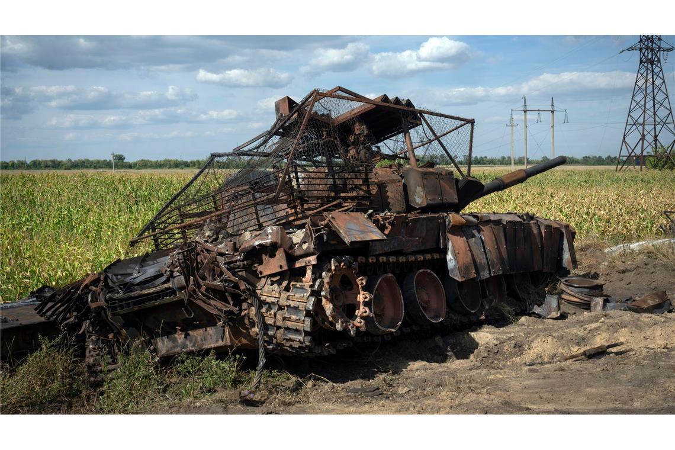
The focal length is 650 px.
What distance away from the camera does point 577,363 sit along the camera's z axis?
346 inches

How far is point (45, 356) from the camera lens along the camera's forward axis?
802cm

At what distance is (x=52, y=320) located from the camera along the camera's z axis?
28.3 ft

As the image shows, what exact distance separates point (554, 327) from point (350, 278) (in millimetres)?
4489

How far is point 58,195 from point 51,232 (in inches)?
267

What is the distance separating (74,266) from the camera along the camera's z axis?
11.6m

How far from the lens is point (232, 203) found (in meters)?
9.72

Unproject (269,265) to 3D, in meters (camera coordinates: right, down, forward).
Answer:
(-0.83, 0.50, 7.95)

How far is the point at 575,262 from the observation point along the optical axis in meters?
13.5

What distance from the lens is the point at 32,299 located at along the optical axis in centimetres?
1009

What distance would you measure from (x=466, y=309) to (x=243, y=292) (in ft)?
14.5

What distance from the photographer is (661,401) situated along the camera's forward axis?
6.82 meters

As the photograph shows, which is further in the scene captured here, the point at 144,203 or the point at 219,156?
the point at 144,203

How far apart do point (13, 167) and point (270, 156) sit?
32188mm

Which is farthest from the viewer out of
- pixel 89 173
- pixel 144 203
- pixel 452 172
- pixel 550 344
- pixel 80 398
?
pixel 89 173

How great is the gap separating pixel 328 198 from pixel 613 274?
8371mm

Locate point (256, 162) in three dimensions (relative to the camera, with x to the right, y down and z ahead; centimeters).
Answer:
(-123, -95, 988)

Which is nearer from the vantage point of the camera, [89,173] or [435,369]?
[435,369]

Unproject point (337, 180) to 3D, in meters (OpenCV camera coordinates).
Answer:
(0.00, -0.68, 10.02)

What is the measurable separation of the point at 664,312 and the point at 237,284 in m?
8.13

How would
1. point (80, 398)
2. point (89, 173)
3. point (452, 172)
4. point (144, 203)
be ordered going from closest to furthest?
point (80, 398) < point (452, 172) < point (144, 203) < point (89, 173)

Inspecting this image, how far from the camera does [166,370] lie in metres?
8.59

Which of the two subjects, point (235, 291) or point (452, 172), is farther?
point (452, 172)
